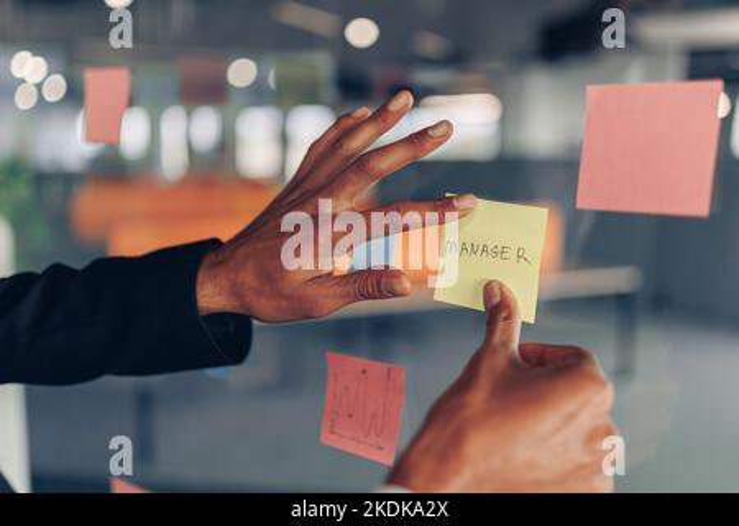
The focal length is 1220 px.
1. Camera-to-pink sticky note at x=651, y=148 range, in centimeters?
74.9
2. Find the distance between the pink sticky note at x=651, y=148 and the yellow sticky note at x=493, y=255. Report lengths in centimeters.
11.7
3. Now find how far the spot at x=35, y=280 is from the spot at x=127, y=362. Report lengths in centimeters.
10.4
4. What is the direct line distance between the spot at x=196, y=306 and the spot at x=590, y=130, in centimeters?
30.8
5. Which one is closer to the lens, the spot at x=35, y=280 or the yellow sticky note at x=493, y=255, in this image?
yellow sticky note at x=493, y=255
6. which is nearer, the spot at x=590, y=130 or the spot at x=127, y=362
spot at x=590, y=130
7. Checking: how far is the spot at x=196, y=306 from my camera right now, in centimeters?
88.2
